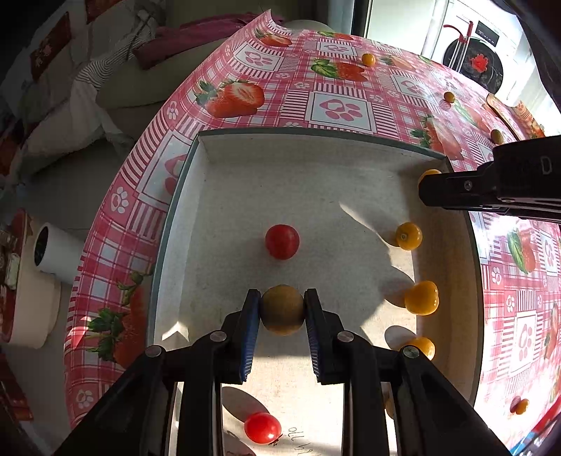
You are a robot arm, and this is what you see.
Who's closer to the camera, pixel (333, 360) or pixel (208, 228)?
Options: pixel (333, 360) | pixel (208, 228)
pixel (333, 360)
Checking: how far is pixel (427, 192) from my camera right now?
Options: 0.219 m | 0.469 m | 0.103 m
0.103 m
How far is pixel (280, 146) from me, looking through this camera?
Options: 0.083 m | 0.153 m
0.153 m
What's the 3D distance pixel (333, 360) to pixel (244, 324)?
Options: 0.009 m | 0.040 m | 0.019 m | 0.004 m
0.040 m
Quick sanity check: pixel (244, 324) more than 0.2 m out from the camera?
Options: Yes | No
No
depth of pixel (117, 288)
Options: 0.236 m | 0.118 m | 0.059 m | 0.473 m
0.118 m
